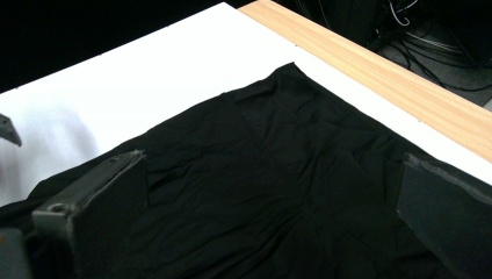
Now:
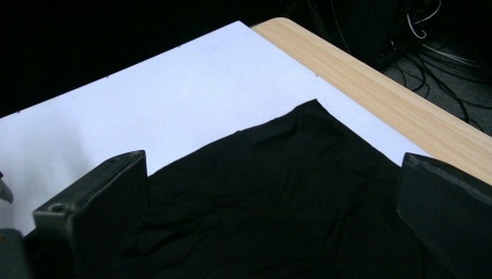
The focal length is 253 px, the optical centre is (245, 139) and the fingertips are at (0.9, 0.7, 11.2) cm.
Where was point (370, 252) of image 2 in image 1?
[340, 183]
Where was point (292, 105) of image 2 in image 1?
[272, 71]
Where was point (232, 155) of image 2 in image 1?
[218, 112]
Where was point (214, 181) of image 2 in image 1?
[201, 134]
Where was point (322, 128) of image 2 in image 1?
[299, 87]
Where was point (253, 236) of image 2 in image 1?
[237, 175]
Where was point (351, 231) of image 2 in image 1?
[323, 167]
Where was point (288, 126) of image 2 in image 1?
[268, 86]
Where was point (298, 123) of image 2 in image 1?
[278, 83]
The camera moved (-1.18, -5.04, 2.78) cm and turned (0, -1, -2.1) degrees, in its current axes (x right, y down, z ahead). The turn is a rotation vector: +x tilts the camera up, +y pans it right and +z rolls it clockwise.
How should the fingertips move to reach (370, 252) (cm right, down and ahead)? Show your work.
In image 1: (340, 183)
Lens distortion: small
Corrected for the turn = (340, 183) rotated by (0, 1, 2.1) degrees = (343, 187)
Parallax in y = 187 − 252 = -65 px
Pixels from centre = 187 − 139 = 48 px
Depth = (focal length × move down − pixels from centre × move ahead) / parallax = (253 × (-5.04) − 48 × 2.78) / (-65) = (-1275.12 − 133.44) / (-65) = -1408.56 / (-65) = 21.7 cm
Right of the camera = (x − centre x) × depth / focal length = (370 − 245) × 21.7 / 253 = 10.7 cm
Down from the camera = (y − centre y) × depth / focal length = (252 − 139) × 21.7 / 253 = 9.7 cm
Offset = (right, down, depth) − fingertips = (10.7, 9.7, 21.7) − (0.9, 0.7, 11.2) = (9.8, 9.0, 10.5) cm
Between the fingers? no
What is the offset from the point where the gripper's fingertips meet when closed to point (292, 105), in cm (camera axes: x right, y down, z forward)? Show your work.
In image 1: (272, 71)
Lens distortion: small
Corrected for the turn = (272, 71) rotated by (0, 1, 2.1) degrees = (279, 72)
Parallax in y = 72 − 105 = -33 px
Pixels from centre = 72 − 139 = -67 px
Depth = (focal length × move down − pixels from centre × move ahead) / parallax = (253 × (-5.04) − (-67) × 2.78) / (-33) = (-1275.12 − (-186.26)) / (-33) = -1088.86 / (-33) = 33.0 cm
Right of the camera = (x − centre x) × depth / focal length = (292 − 245) × 33.0 / 253 = 6.1 cm
Down from the camera = (y − centre y) × depth / focal length = (105 − 139) × 33.0 / 253 = -4.4 cm
Offset = (right, down, depth) − fingertips = (6.1, -4.4, 33.0) − (0.9, 0.7, 11.2) = (5.2, -5.1, 21.8) cm
Between the fingers? no
